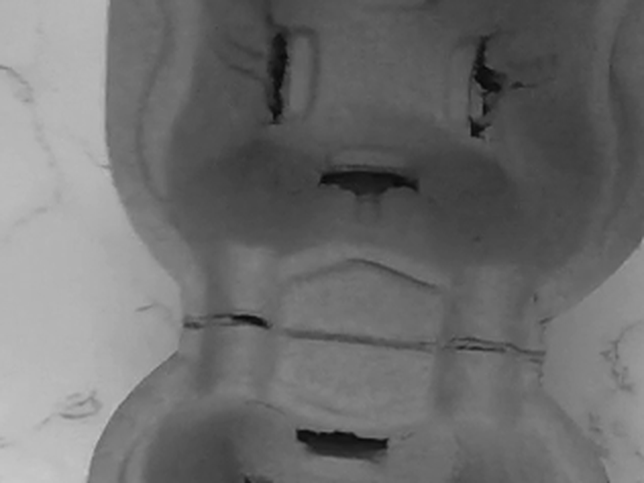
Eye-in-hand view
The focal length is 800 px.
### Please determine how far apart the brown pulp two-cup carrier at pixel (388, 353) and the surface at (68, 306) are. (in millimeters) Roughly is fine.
114

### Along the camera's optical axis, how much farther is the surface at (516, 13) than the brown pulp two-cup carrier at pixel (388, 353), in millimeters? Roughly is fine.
30

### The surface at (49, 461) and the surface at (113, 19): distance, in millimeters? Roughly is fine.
139

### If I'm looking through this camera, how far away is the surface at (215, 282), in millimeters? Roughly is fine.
159

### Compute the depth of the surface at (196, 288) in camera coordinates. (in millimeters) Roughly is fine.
159

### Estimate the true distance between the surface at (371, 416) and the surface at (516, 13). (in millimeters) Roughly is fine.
93

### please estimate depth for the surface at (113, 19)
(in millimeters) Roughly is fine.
155

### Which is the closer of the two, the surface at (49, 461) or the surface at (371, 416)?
surface at (371, 416)

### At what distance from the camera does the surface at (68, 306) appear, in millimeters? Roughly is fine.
229

